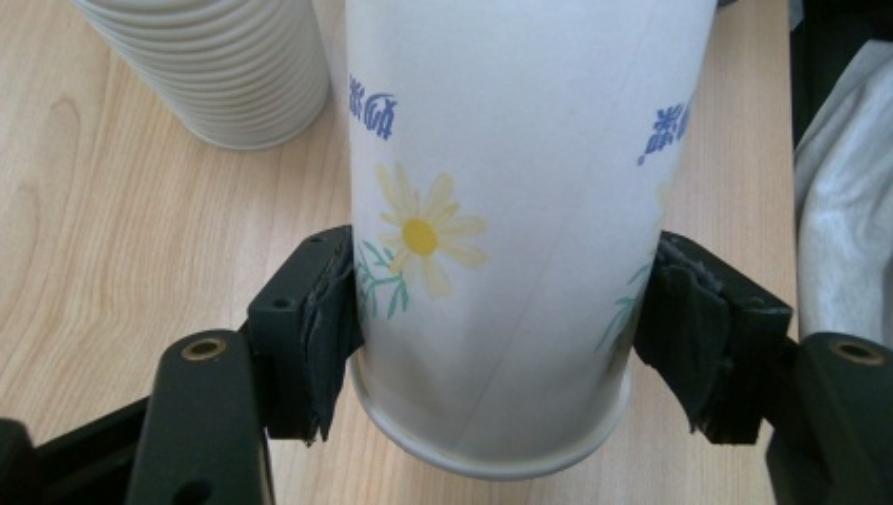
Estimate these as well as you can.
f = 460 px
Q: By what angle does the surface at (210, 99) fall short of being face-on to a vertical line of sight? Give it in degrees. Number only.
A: 89
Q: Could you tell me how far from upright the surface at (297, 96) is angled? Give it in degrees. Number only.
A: 2
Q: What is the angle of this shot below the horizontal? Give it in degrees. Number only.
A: 76
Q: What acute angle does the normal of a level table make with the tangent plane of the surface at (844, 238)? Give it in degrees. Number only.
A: 76
